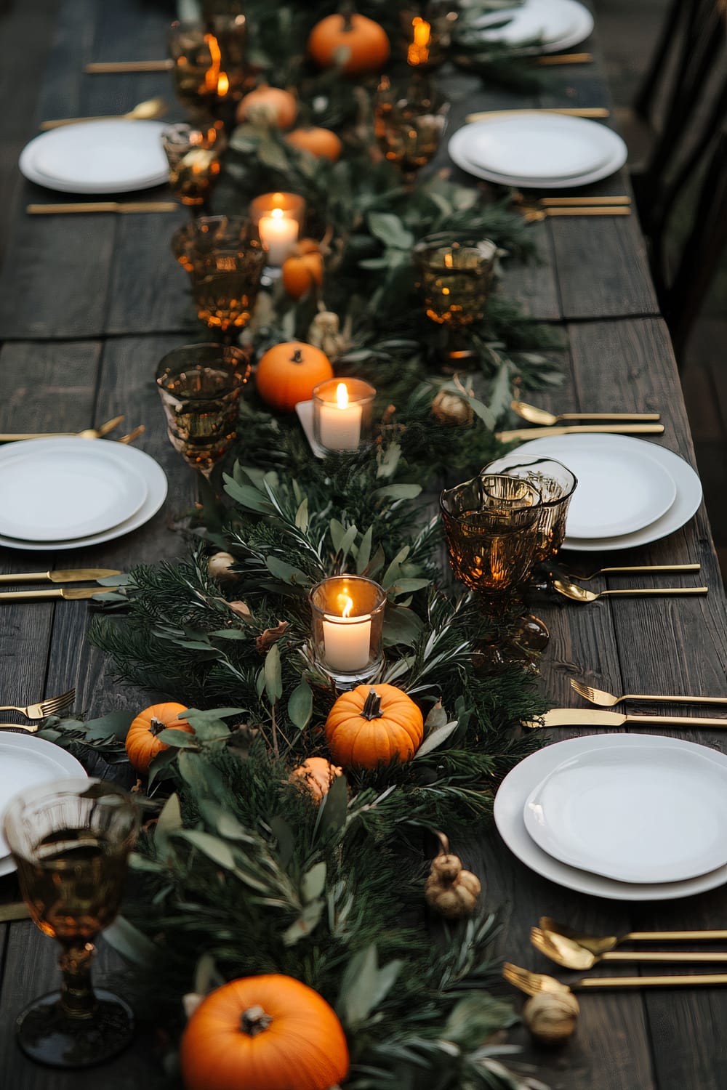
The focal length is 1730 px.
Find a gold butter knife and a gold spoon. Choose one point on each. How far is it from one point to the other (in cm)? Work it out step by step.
Gold butter knife: at (580, 431), depth ≈ 203.7 cm
Gold spoon: at (631, 592), depth ≈ 181.1 cm
Difference across the image ≈ 18.6 cm
Depth difference = 203.7 - 181.1 = 22.6 cm
Total distance = √(difference across the image² + depth difference²) = √(18.6² + 22.6²) = 29.3 cm
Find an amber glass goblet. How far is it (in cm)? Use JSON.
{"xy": [203, 400], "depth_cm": 186.4}
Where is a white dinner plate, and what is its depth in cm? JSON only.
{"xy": [637, 453], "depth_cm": 198.4}
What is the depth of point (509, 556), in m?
1.659
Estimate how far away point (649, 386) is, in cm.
212.6
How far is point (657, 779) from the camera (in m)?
1.585
